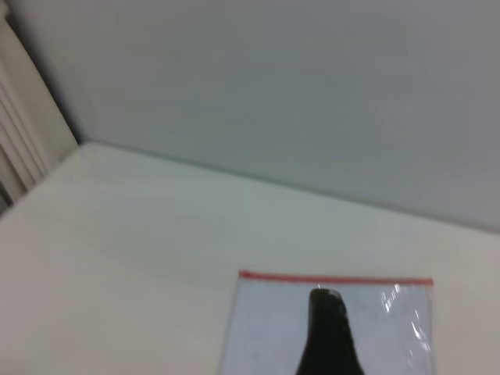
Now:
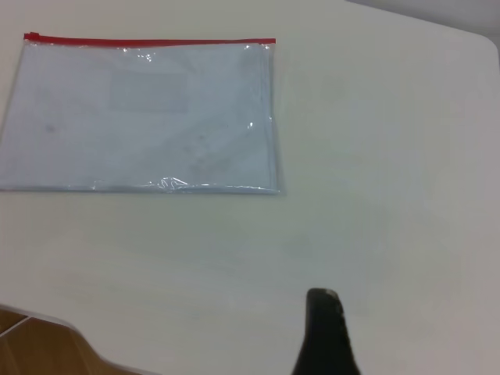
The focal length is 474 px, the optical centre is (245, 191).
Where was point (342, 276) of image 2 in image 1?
out of view
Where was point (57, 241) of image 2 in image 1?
out of view
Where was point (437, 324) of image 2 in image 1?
out of view
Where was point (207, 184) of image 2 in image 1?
out of view
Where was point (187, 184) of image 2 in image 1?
out of view
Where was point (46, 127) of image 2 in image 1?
[255, 355]
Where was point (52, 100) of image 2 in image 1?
[260, 330]
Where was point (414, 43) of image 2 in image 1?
out of view
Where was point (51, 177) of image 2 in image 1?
out of view
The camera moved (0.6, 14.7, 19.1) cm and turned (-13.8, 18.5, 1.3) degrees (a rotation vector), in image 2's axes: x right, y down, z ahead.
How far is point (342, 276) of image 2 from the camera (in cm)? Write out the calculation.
Same point in image 1: out of view, so can't triangulate
Estimated depth ≈ 49.6 cm
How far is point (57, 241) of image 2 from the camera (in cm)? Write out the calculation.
Same point in image 1: out of view, so can't triangulate
Estimated depth ≈ 48.3 cm
